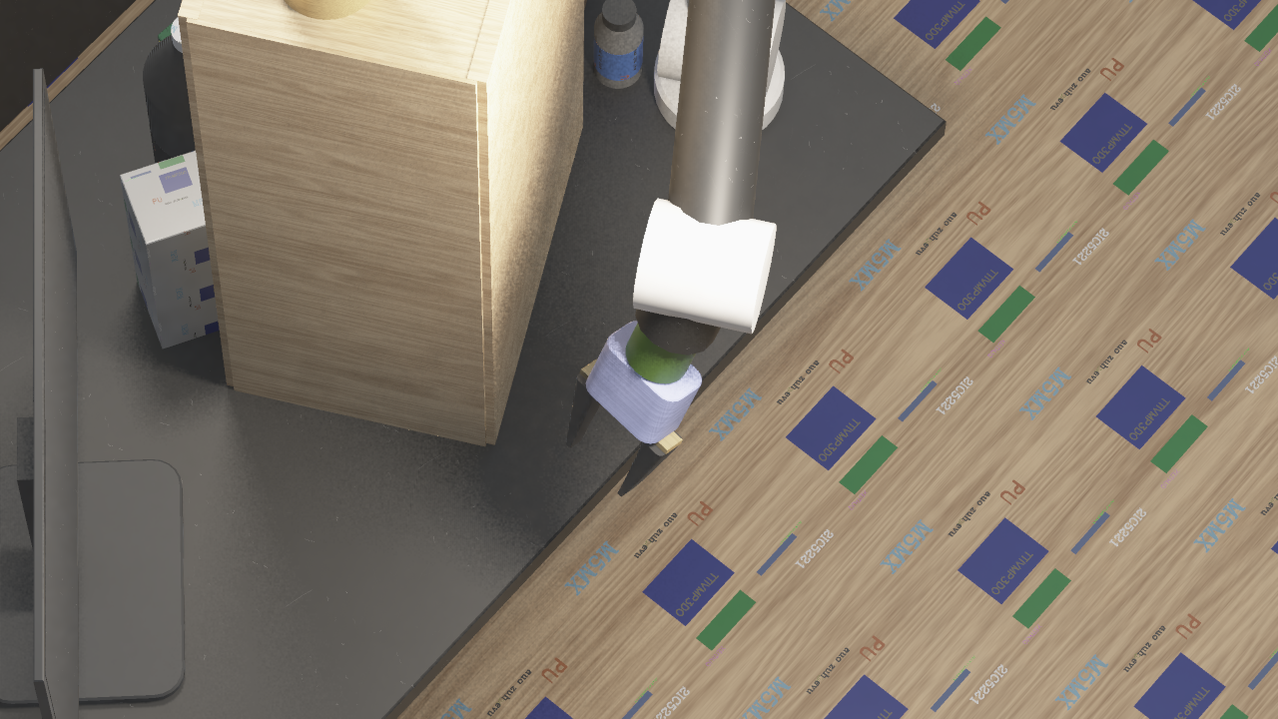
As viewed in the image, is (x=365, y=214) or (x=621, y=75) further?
(x=621, y=75)

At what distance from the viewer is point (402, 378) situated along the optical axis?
4.37m

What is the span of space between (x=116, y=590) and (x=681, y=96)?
0.70 m

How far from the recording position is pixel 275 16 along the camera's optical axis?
3889 millimetres

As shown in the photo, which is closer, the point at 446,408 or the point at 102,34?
the point at 446,408

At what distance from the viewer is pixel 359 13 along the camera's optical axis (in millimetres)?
3891

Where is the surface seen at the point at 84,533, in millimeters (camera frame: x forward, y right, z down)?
(4404, -472, 148)

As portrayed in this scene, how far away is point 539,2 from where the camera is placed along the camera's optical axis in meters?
4.08

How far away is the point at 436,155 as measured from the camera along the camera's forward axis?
398.5 centimetres

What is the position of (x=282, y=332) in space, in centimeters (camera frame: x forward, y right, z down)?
(434.3, -30.0, -2.3)

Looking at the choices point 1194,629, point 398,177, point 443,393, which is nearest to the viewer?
point 398,177

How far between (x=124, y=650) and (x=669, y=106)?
688mm

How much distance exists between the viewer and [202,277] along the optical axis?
4398mm

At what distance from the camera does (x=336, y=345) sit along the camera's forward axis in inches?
170.89

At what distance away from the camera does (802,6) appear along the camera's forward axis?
5.34m

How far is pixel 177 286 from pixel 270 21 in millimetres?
555

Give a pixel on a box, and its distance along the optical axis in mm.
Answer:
(171, 248), 4330 mm

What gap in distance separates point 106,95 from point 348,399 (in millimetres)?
386
